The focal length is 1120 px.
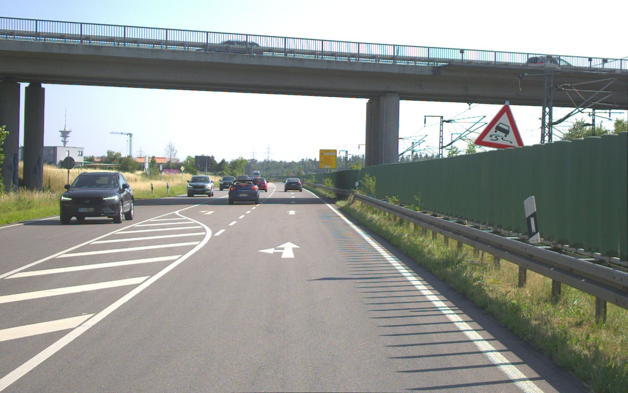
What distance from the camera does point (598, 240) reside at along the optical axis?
1164 cm

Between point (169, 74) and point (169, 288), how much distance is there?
48128 mm

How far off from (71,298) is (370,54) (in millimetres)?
54413

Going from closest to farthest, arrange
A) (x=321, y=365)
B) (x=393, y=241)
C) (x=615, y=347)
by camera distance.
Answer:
(x=321, y=365) < (x=615, y=347) < (x=393, y=241)

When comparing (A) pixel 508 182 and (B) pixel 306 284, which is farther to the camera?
(A) pixel 508 182

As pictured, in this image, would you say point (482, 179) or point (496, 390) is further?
point (482, 179)

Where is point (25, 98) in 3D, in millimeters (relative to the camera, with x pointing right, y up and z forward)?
(-16517, 5399, 64581)

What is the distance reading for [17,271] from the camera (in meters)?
17.1

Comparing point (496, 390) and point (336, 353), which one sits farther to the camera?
point (336, 353)

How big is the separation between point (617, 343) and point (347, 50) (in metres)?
56.6

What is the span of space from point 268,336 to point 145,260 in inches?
362

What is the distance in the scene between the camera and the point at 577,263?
11165 mm

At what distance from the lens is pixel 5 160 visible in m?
52.6

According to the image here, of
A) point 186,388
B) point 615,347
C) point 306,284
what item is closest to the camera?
point 186,388

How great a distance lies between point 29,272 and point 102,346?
7480 mm

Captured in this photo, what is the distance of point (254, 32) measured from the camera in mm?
62434

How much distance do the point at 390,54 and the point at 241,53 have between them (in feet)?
33.3

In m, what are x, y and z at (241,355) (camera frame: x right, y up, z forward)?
(-0.59, -1.37, 9.47)

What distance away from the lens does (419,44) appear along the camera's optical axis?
66.4 metres

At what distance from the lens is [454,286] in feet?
50.7

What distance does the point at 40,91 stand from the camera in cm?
7083

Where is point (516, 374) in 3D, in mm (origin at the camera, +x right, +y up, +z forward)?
(1588, -1401, 8682)

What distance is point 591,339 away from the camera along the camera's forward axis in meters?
10.2
